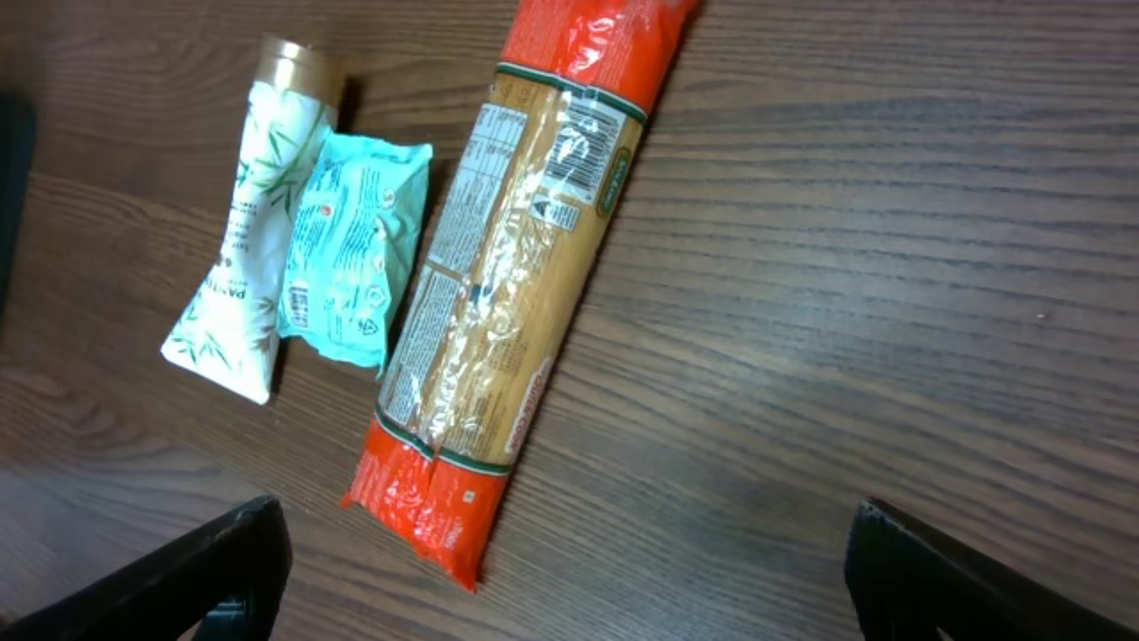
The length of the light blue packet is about 0.13m.
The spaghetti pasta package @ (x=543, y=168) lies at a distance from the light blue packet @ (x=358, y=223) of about 0.12m.
